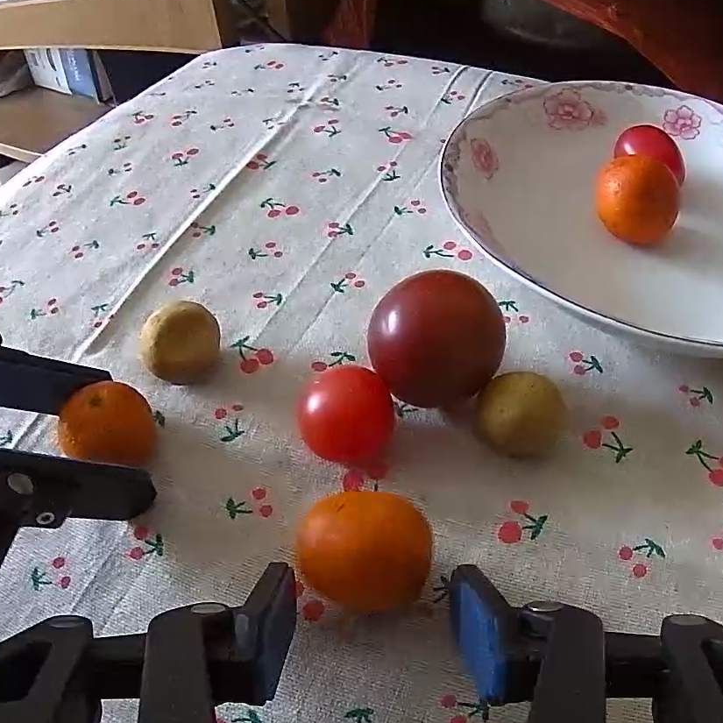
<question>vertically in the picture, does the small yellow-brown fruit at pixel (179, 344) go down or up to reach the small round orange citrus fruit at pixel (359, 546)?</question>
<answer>down</answer>
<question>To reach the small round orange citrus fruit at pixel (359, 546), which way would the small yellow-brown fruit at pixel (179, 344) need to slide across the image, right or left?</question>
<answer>right</answer>
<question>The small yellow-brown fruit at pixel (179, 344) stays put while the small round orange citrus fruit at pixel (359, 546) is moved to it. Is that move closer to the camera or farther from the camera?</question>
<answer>farther</answer>
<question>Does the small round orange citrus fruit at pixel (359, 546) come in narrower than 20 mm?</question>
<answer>no</answer>
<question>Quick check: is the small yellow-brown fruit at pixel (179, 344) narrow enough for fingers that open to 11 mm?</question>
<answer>no</answer>
